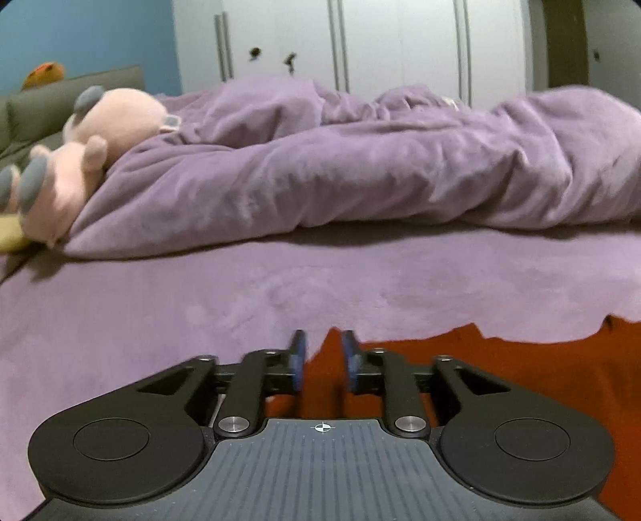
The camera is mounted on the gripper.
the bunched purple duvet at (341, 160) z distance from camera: 356 mm.
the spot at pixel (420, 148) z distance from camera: 354 mm.
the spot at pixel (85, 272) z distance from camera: 389 mm.
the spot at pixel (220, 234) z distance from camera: 399 mm.
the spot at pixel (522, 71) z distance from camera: 1277 mm.
